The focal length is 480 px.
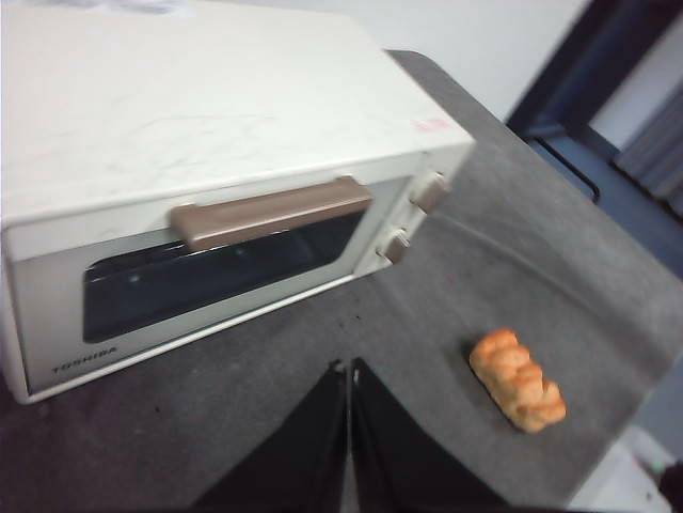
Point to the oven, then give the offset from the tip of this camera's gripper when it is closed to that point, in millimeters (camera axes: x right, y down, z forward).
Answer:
(212, 160), offset (-79, -85, 155)

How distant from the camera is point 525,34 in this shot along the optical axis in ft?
4.381

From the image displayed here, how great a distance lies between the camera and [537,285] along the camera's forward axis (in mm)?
671

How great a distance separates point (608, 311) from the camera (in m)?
0.694

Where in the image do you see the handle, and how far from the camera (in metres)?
(272, 211), 0.284 metres

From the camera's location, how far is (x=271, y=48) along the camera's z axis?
1.310 feet

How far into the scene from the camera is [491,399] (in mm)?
508

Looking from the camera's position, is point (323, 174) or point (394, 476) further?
point (323, 174)

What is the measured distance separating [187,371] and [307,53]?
287 millimetres

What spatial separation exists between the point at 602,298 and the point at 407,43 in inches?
27.53

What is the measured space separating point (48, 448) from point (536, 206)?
2.450 feet

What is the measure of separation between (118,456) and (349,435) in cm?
30.2

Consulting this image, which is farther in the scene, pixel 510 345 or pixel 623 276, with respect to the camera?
pixel 623 276

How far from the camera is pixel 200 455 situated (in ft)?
1.200

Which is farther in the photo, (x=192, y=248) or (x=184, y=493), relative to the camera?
(x=184, y=493)

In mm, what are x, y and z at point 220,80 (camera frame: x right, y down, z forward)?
(-90, -122, 338)

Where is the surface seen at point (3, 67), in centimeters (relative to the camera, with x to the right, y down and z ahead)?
(-19.1, -10.5, 26.7)

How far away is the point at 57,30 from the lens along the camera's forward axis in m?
0.309

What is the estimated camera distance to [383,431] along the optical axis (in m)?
0.084

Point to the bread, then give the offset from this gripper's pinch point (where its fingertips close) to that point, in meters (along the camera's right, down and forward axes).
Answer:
(518, 381), offset (0.166, 0.093, 0.358)
